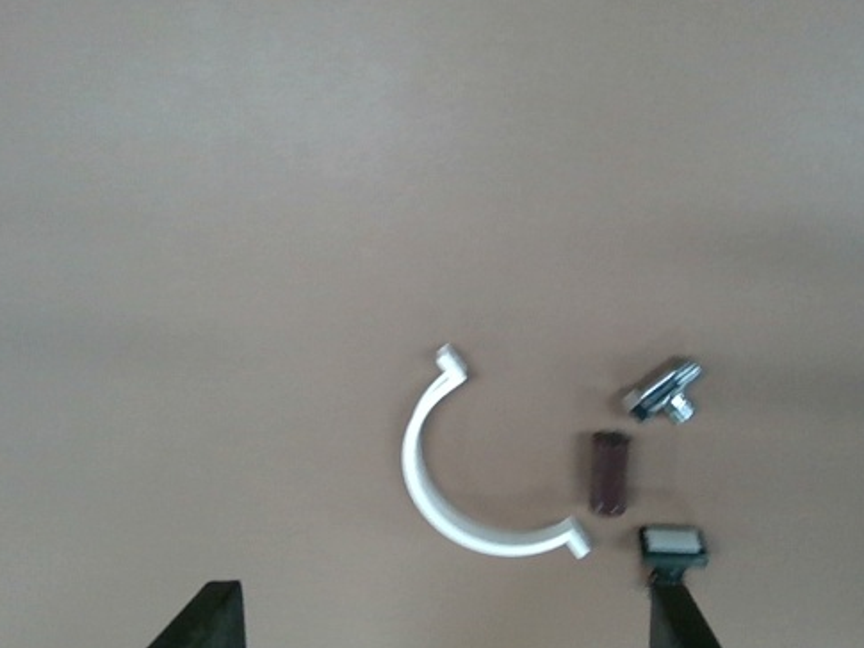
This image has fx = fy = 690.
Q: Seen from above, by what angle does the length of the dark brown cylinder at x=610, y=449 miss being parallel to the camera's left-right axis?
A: About 90 degrees
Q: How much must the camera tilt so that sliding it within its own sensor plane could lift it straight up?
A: About 74 degrees
